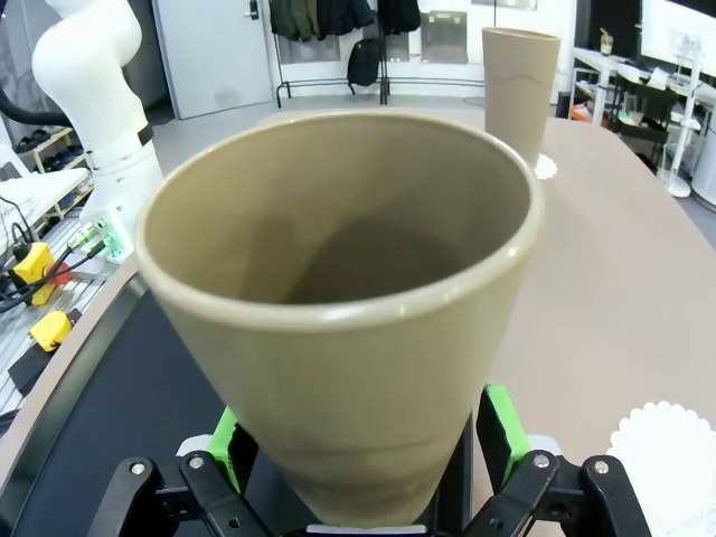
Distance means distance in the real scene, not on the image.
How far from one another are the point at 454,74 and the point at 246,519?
3913 mm

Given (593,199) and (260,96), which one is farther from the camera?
(260,96)

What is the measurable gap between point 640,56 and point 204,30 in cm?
364.3

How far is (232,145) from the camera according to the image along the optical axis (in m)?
0.095

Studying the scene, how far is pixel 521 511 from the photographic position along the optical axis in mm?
72

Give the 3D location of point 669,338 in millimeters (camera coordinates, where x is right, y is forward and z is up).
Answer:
(223, 232, -41)

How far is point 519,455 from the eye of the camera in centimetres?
9.4

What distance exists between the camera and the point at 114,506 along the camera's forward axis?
69 mm

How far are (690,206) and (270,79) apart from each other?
3677 millimetres

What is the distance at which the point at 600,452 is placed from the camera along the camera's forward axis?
7.12 inches

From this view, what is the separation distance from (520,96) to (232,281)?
0.383 meters

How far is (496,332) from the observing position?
68 millimetres

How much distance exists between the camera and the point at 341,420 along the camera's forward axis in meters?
0.065

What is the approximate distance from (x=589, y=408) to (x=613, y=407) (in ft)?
0.056

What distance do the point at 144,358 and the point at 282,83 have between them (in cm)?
388.8

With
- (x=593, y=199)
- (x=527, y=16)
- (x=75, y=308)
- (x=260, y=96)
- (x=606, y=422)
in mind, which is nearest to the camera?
(x=606, y=422)

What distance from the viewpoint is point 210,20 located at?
3063mm

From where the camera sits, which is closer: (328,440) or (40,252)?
(328,440)

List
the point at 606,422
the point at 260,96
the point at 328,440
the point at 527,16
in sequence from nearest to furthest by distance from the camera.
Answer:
the point at 328,440, the point at 606,422, the point at 527,16, the point at 260,96

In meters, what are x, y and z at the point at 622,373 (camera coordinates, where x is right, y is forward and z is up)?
(0.167, 0.218, -0.058)

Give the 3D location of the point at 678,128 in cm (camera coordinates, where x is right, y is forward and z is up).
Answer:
(205.1, 190.8, 99.6)

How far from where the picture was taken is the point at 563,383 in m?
0.219
